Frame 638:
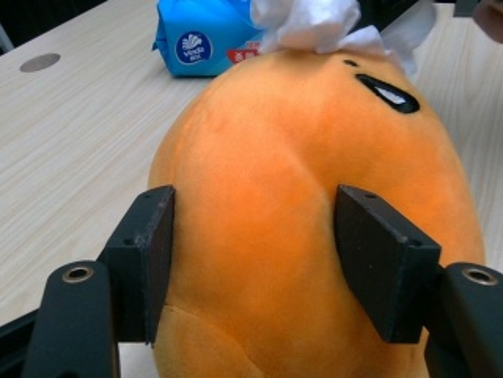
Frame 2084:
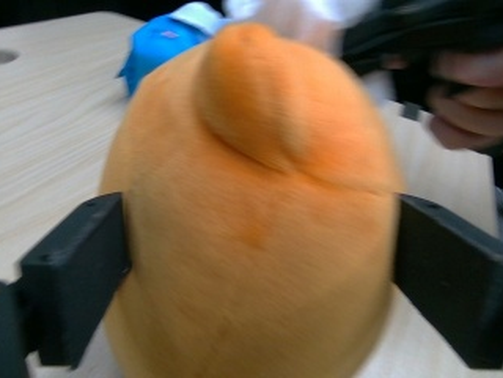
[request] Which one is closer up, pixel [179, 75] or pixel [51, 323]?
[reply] pixel [51, 323]
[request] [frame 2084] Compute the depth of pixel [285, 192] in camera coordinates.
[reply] about 78 millimetres
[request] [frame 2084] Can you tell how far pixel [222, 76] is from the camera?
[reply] about 77 millimetres
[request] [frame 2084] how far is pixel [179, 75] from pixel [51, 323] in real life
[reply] about 64 millimetres
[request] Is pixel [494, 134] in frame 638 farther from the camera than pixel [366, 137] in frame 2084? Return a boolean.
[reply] true
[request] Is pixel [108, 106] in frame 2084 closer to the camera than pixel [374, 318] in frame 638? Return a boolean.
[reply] false
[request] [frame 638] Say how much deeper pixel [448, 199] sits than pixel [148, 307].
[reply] about 28 millimetres
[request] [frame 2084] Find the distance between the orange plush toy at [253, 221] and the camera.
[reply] about 77 millimetres
